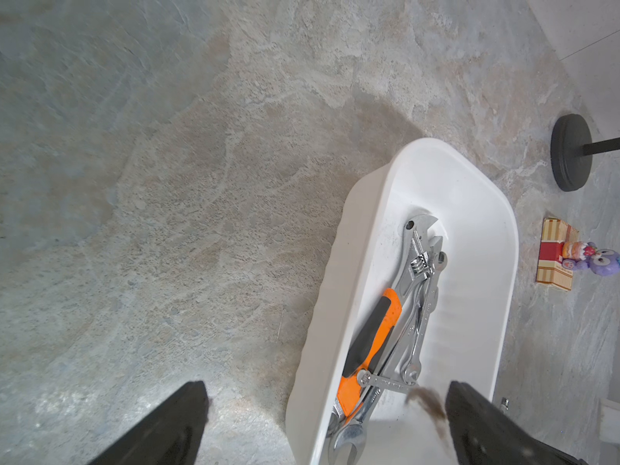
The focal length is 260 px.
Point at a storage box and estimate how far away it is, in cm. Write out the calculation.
Location: (559, 233)
Opposite edges: (553, 285), (562, 220)
Span in pixels = sqrt((562 - 553)^2 + (285 - 220)^2) = 66 px
Physical span: about 8.8 cm
Depth = focal length * physical span / span in pixels = 260 * 8.8 / 66 = 34.7 cm
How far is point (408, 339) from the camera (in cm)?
24.3
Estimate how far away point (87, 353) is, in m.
0.139
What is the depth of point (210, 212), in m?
0.167
